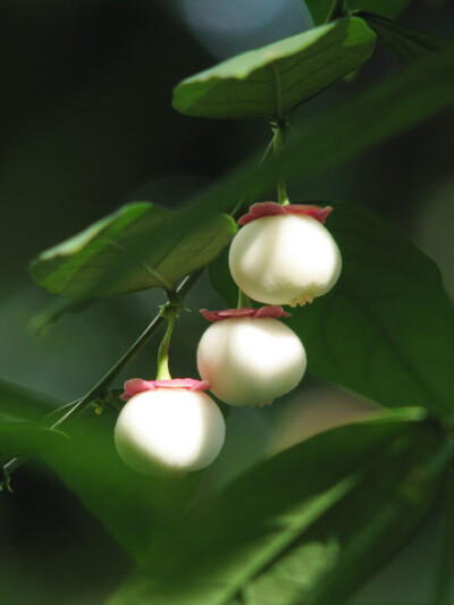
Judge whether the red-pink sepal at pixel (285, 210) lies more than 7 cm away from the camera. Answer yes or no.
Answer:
Yes.
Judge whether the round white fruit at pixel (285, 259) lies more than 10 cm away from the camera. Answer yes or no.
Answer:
Yes.
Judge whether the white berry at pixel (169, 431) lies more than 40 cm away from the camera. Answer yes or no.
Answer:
No.
